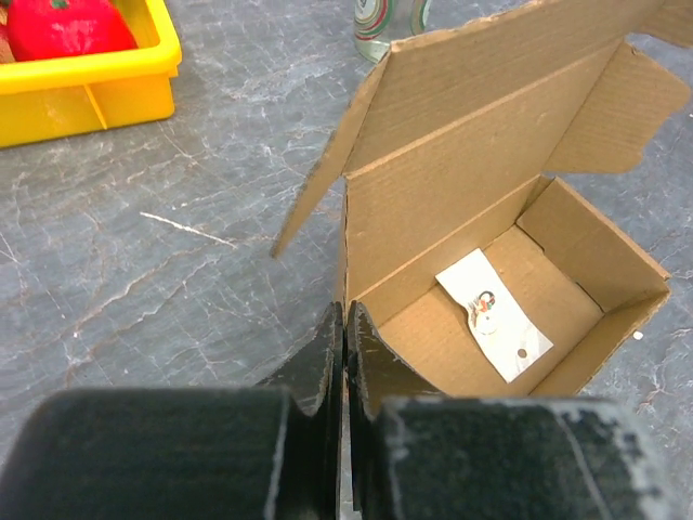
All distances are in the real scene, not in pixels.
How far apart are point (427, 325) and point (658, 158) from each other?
29.6 centimetres

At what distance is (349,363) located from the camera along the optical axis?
0.10 metres

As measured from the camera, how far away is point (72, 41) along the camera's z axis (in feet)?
0.88

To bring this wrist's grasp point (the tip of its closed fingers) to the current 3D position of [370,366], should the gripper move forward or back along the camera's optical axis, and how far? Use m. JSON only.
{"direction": "back", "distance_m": 0.058}

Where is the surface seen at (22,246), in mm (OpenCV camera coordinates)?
(-203, -9, 257)

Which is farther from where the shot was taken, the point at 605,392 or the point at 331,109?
the point at 331,109

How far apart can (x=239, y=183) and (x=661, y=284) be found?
276 millimetres

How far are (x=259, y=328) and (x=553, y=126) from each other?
0.20 metres

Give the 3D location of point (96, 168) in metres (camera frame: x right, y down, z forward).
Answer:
(-0.179, -0.065, 0.294)

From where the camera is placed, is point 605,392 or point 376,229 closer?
point 376,229

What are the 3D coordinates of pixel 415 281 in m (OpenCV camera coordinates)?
(0.035, 0.011, 0.242)

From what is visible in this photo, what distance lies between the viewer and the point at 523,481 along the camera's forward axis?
0.03 metres

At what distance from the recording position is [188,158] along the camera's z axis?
1.016 feet

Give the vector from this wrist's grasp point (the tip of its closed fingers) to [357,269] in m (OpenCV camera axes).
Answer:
(0.004, -0.016, 0.027)

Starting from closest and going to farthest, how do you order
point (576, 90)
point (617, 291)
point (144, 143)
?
1. point (576, 90)
2. point (617, 291)
3. point (144, 143)

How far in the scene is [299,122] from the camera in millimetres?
344

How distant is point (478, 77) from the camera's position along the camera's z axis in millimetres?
124

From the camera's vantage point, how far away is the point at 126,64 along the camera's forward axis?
263mm

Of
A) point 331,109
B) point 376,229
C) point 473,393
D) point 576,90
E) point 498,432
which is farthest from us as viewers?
point 331,109

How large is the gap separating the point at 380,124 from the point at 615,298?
0.24 m

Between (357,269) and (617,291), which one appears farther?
(617,291)

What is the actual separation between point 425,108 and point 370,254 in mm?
68

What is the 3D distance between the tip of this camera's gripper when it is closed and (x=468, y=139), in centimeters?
8.1

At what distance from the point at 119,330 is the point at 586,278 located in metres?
0.29

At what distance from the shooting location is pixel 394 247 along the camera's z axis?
18.6 centimetres

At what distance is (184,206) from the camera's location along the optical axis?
0.29 meters

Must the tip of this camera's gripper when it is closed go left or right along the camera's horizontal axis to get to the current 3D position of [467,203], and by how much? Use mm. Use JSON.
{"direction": "right", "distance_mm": 59}
